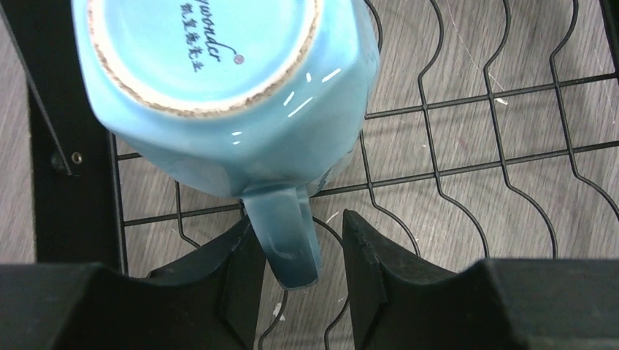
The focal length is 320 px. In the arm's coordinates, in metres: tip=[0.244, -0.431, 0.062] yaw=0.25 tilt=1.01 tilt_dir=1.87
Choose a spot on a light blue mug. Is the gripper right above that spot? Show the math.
Light blue mug: pixel (228, 82)
Going straight down, the gripper lands at: (304, 214)
Error right in the image ≈ -0.007 m
Error up in the image ≈ 0.026 m
Image right, in the arm's axes = (cos(yaw), sin(yaw)) = (cos(0.25), sin(0.25)) = (0.969, 0.247)
Image up, in the arm's axes = (-sin(yaw), cos(yaw)) = (-0.247, 0.969)
Move = error right × image right + error up × image up = -0.007 × (0.969, 0.247) + 0.026 × (-0.247, 0.969) = (-0.013, 0.023) m
Target = tip + move = (0.244, -0.431) + (-0.013, 0.023) = (0.231, -0.408) m
Distance to move = √((-0.013)² + 0.023²) = 0.026 m
Lined up (within 0.02 m)? 0.026 ≥ 0.02, so no
